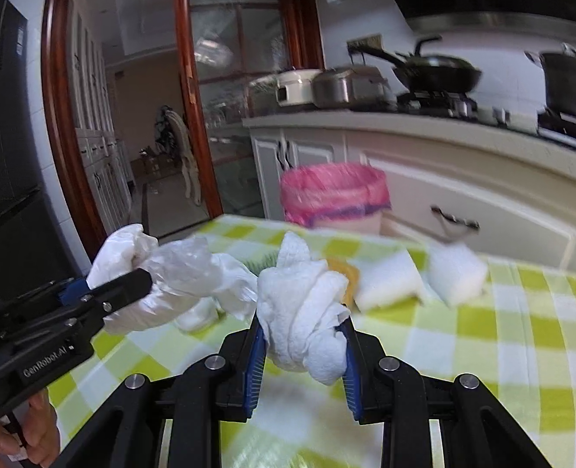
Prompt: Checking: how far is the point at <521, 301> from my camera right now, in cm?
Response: 25.7 cm

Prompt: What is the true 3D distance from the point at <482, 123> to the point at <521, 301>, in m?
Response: 0.355 m

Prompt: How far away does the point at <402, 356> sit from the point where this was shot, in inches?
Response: 9.5 in

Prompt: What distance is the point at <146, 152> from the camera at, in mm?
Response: 4831 mm

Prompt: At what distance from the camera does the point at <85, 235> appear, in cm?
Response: 114.5 cm

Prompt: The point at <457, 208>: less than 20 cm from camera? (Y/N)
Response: N

